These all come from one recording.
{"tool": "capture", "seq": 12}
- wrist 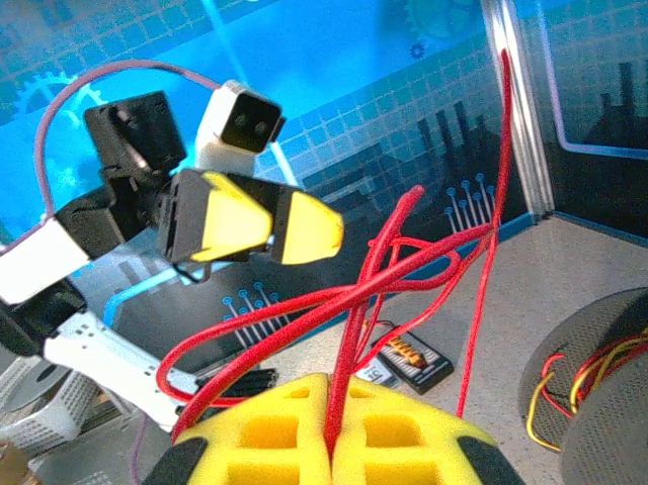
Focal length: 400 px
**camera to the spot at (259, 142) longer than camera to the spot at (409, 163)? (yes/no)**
no

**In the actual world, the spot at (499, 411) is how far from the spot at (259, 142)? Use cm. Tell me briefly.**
Best guess: 44.9cm.

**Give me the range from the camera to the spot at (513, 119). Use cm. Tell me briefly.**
Its depth is about 83.2cm.

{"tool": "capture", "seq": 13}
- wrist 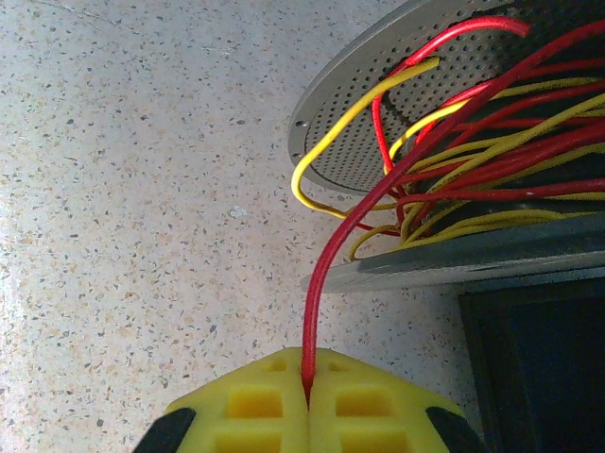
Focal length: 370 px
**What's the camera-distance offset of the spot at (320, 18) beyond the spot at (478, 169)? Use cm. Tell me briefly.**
16.7cm behind.

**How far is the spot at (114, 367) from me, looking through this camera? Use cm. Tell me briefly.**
The camera is 20.3cm from the spot at (114, 367).

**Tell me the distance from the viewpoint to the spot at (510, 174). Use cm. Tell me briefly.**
About 11.3cm.

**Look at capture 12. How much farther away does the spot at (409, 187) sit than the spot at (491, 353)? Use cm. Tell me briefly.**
It's 24.8cm deeper.

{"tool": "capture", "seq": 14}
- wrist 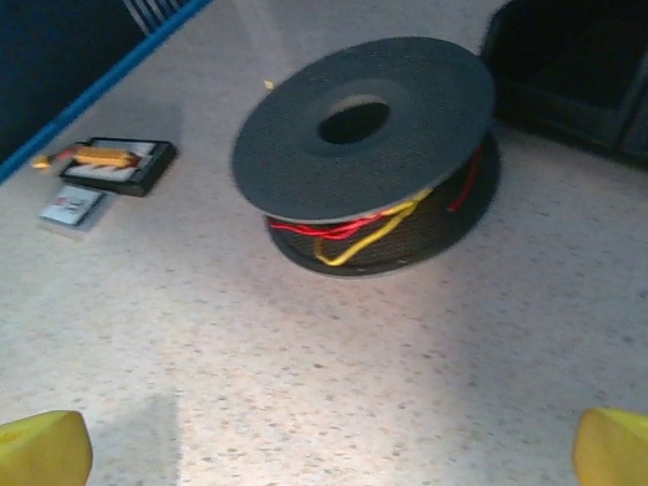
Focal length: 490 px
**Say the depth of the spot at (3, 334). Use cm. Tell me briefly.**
About 44.8cm.

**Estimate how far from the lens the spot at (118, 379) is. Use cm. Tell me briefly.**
About 36.8cm from the camera.

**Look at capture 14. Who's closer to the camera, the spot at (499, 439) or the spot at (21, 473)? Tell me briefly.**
I'd say the spot at (21, 473).

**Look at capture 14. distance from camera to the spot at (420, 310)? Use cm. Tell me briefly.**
Maybe 31.9cm.

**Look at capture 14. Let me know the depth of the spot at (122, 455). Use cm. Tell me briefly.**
Maybe 32.5cm.

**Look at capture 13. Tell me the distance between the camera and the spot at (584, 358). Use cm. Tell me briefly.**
The depth is 26.0cm.

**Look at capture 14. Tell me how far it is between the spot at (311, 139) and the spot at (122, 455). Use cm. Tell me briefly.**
Somewhere around 25.8cm.

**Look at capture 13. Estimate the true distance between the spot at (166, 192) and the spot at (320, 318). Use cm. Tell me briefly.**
I get 12.5cm.

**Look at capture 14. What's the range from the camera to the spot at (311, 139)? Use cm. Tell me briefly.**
It's 36.1cm away.

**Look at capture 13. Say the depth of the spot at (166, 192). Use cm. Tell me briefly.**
The spot at (166, 192) sits about 23.1cm away.

